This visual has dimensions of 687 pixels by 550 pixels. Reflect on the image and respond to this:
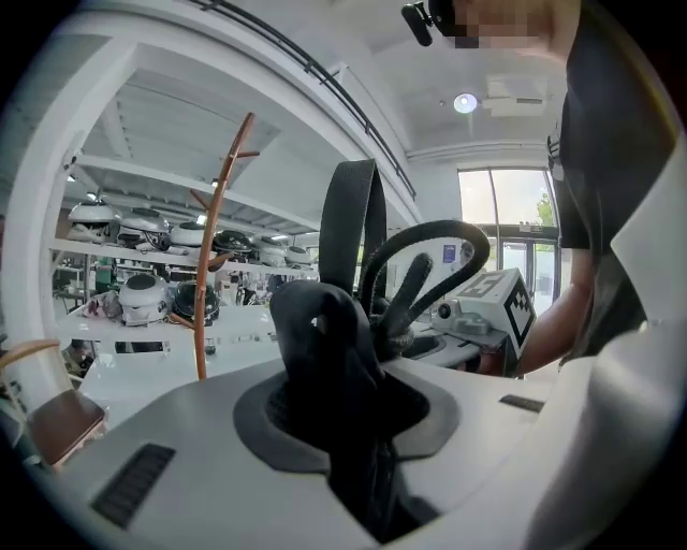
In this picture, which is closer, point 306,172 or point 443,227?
point 443,227

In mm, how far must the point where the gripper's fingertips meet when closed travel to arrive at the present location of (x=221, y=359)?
1615

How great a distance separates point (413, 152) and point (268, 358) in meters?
5.96

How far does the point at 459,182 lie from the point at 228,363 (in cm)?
626.6

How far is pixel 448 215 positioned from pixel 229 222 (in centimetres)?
486.2

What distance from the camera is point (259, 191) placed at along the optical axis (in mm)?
2700

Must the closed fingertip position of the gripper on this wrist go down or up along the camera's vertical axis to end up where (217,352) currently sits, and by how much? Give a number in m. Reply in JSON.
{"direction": "down", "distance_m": 0.664}

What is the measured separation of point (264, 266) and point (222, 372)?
888 millimetres

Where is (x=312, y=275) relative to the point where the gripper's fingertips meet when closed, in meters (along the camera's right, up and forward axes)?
(-0.303, 0.043, 1.344)

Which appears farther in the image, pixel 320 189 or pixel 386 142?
pixel 386 142

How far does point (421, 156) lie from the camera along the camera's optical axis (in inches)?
156.20

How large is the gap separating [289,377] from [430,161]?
233.86 inches

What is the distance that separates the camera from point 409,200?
308.3 cm

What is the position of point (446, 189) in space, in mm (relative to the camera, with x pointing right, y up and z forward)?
(2879, 2431, 3905)

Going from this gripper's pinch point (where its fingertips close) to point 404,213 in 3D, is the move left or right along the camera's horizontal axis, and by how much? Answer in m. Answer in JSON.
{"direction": "right", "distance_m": 1.203}

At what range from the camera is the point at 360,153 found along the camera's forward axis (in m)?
1.74

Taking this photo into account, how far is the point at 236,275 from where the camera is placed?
429.0 centimetres

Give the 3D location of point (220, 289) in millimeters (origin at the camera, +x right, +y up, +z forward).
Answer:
(-3996, -486, 4446)

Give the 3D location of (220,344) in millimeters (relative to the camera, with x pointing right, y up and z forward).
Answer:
(-1258, -707, 1327)

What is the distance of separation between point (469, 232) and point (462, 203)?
540.7cm

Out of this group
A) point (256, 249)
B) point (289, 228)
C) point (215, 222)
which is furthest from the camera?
point (289, 228)

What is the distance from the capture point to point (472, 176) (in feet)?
12.04

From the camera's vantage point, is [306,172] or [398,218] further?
[398,218]

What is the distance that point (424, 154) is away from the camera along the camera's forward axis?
12.597ft

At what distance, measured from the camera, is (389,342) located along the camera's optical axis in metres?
0.09

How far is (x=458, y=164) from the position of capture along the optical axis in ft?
12.09

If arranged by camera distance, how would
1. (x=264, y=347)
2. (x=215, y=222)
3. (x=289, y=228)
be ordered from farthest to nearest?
(x=289, y=228), (x=264, y=347), (x=215, y=222)
